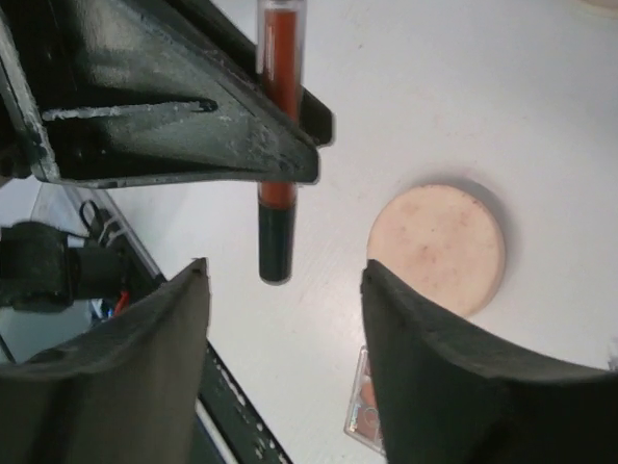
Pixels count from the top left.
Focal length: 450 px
### can you tell me if the round powder disc at pixel (435, 242) is down or up from the slim red tube at pixel (279, 3) in the picture?
down

### Keeping the camera still, which direction would the round powder disc at pixel (435, 242) have to move to be centred left-to-right in the image? Answer left or right.
left

### Someone wants to drag the round powder disc at pixel (435, 242) to the slim red tube at pixel (279, 3). Do they drag it right or left in the picture?
left

### Would you say the slim red tube at pixel (279, 3) is farther from the viewer than the round powder disc at pixel (435, 242), or closer to the viewer?
closer

